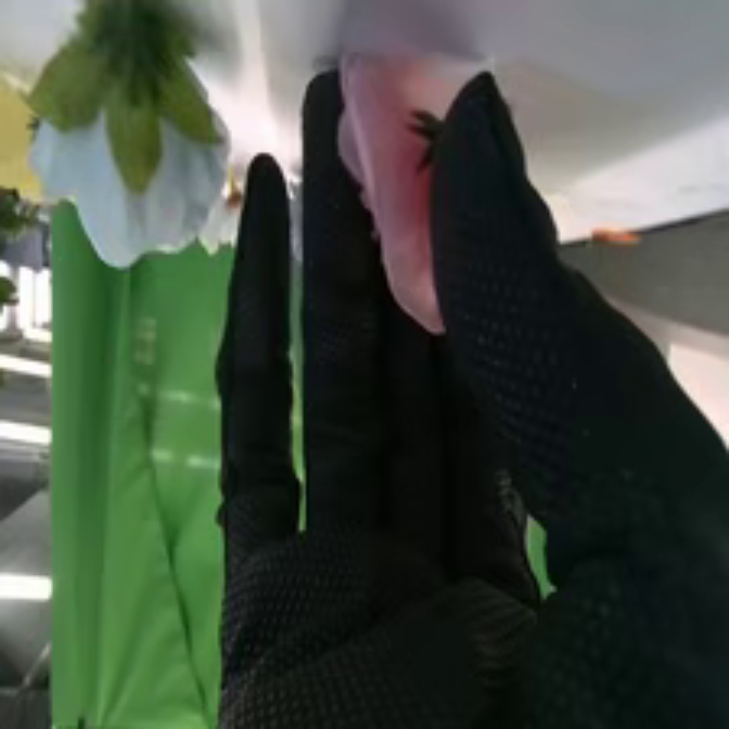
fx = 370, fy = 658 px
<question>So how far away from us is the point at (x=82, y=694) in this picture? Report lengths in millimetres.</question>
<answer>1201 millimetres</answer>
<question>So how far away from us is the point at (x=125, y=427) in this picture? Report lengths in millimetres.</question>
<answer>1173 millimetres</answer>
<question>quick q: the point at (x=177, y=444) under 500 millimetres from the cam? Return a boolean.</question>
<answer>false</answer>
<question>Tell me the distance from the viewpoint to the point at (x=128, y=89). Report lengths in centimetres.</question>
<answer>8.7 centimetres</answer>
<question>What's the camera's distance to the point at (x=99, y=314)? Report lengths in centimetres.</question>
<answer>114.4 centimetres</answer>
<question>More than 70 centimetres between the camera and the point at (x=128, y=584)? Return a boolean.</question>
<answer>true</answer>
